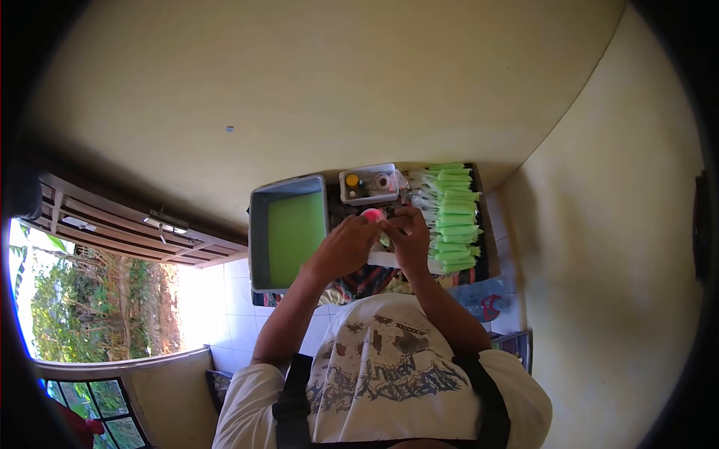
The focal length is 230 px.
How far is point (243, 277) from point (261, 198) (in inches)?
39.58

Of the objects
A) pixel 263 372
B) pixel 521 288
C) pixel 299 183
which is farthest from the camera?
pixel 521 288

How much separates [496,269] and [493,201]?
58.4cm

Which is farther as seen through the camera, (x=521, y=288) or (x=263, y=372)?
(x=521, y=288)

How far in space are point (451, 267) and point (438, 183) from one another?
297mm

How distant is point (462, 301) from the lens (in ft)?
3.74

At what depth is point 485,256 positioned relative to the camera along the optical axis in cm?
75.3

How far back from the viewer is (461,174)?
790 millimetres

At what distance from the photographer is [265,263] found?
2.724 ft

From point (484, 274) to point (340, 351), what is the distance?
63.8cm

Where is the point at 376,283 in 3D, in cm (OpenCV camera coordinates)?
(5.6, 19.7, 79.2)

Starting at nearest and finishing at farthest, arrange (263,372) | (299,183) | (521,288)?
1. (263,372)
2. (299,183)
3. (521,288)

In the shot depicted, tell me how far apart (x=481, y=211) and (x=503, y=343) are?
0.77 m

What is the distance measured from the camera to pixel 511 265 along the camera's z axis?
3.448 ft

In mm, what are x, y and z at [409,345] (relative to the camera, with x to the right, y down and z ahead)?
(85, 208, 359)

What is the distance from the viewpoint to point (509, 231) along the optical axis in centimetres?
104.5

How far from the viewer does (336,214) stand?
88.3 cm

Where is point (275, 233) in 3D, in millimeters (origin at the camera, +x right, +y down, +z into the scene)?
(-340, 27, 878)

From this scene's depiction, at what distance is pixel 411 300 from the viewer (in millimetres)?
498

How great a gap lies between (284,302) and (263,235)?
0.56 meters

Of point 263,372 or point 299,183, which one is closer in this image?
point 263,372

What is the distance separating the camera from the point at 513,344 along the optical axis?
0.93 metres

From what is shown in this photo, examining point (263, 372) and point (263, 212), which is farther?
point (263, 212)
